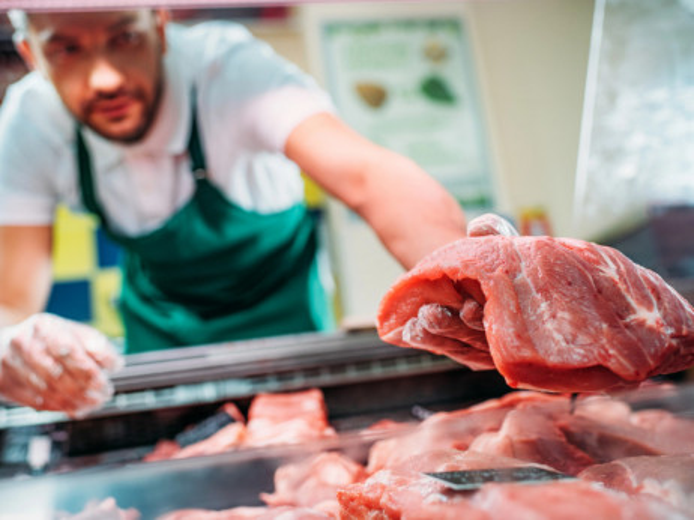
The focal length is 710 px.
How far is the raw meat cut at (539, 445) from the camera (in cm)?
53.6
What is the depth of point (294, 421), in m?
0.727
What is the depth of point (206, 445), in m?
0.714
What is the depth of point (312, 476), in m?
0.542
